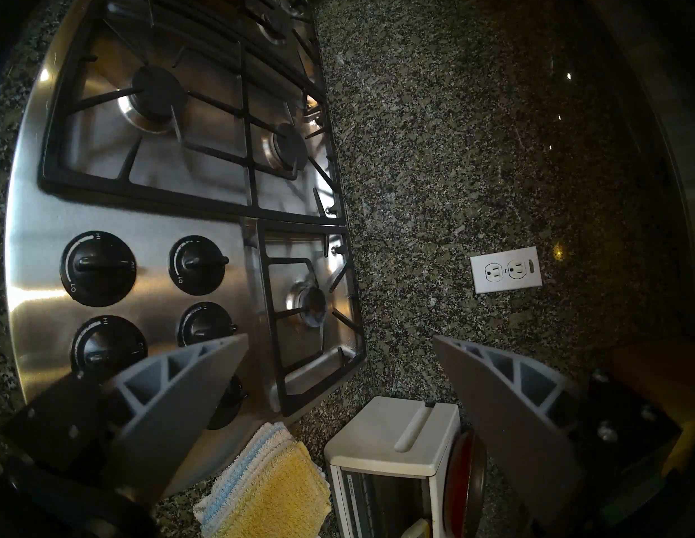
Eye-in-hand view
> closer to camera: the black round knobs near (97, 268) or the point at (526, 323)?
black round knobs near (97, 268)
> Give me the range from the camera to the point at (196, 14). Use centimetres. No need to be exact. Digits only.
30
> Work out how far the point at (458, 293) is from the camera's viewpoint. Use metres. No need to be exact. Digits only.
0.51
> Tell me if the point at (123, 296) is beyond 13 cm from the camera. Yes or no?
yes
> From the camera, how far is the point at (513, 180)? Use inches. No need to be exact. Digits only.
18
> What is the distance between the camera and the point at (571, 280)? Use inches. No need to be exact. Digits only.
16
